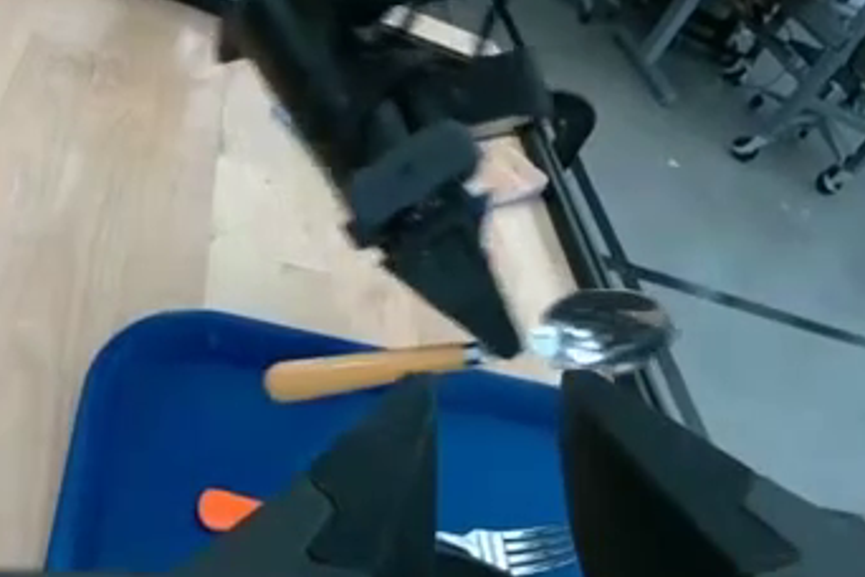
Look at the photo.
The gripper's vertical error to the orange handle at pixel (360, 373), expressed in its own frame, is 14.9 centimetres down.
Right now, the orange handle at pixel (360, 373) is 32.3 centimetres from the gripper tips.
